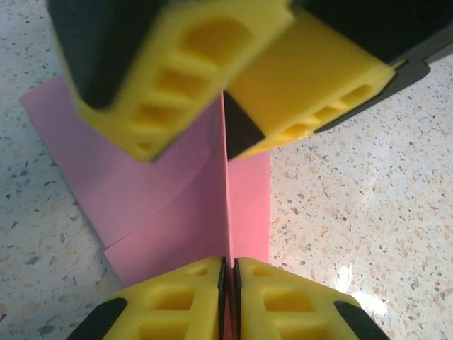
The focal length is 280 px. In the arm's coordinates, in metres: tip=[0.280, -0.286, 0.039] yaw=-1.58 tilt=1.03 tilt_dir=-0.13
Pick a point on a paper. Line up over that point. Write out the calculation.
Paper: at (176, 205)
Going straight down, the gripper lands at: (230, 270)
Offset right in the picture ≈ -0.020 m
Offset up in the picture ≈ 0.034 m
Picture right, in the arm's axes = (cos(yaw), sin(yaw)) = (cos(-1.58), sin(-1.58)) = (-0.009, -1.000)
Picture up, in the arm's axes = (-sin(yaw), cos(yaw)) = (1.000, -0.009)
Move = offset right * picture right + offset up * picture up = -0.020 * (-0.009, -1.000) + 0.034 * (1.000, -0.009) = (0.034, 0.020) m
Goal = tip + move = (0.280, -0.286) + (0.034, 0.020) = (0.314, -0.266) m
Distance to move = sqrt(0.034^2 + 0.020^2) = 0.039 m
Already lined up (within 0.02 m)? 0.039 >= 0.02, so no
